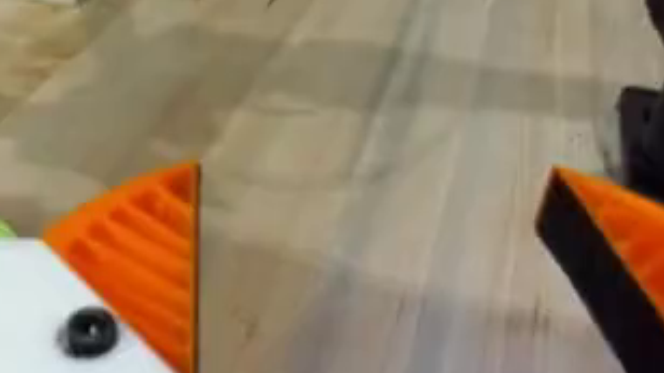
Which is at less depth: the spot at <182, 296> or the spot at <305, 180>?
spot at <182, 296>
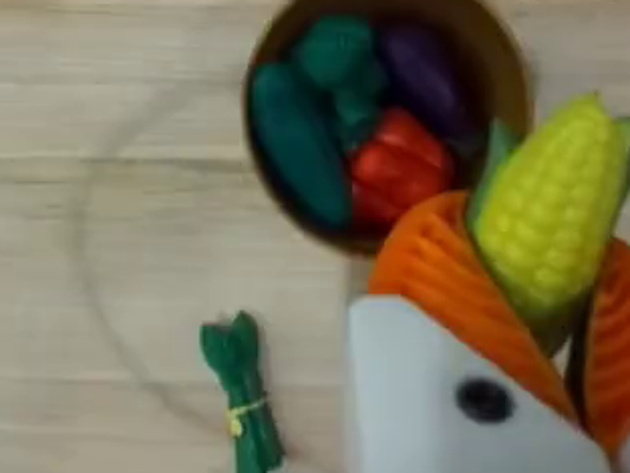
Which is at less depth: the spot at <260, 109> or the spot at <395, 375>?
spot at <395, 375>
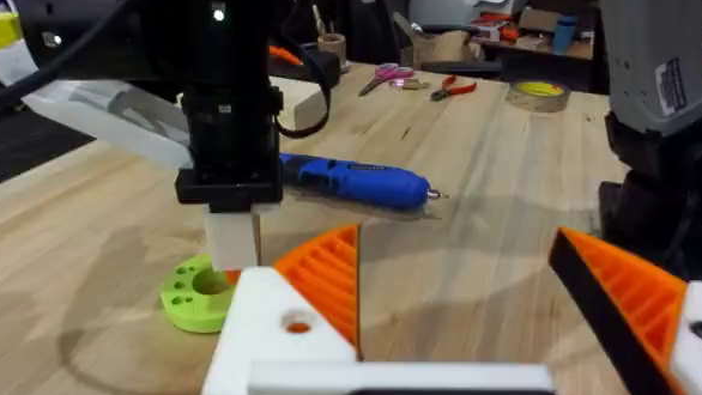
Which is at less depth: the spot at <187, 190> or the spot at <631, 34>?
spot at <187, 190>
